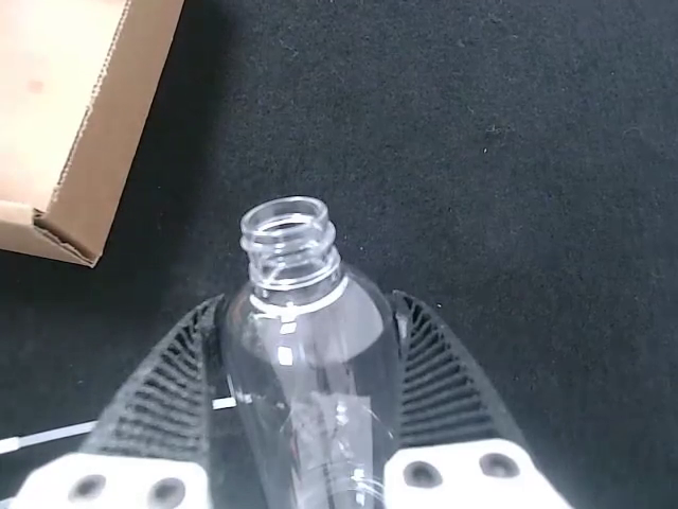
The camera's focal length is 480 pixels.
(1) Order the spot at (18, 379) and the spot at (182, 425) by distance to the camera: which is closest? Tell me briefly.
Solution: Looks like the spot at (182, 425).
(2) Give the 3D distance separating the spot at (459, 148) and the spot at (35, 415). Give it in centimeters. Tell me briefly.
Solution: About 20.7 centimetres.
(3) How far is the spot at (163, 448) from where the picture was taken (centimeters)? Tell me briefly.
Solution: It's roughly 8.5 centimetres from the lens.
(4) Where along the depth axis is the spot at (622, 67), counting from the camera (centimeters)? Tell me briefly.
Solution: About 24.6 centimetres.
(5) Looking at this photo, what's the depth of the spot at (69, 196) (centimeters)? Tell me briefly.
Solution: Somewhere near 16.0 centimetres.
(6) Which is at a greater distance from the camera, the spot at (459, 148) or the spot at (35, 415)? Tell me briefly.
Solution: Looks like the spot at (459, 148).
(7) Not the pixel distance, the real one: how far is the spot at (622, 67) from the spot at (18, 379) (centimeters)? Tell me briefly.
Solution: Somewhere around 30.9 centimetres.
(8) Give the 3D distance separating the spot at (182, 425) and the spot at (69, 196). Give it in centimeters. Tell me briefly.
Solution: That's roughly 10.5 centimetres.
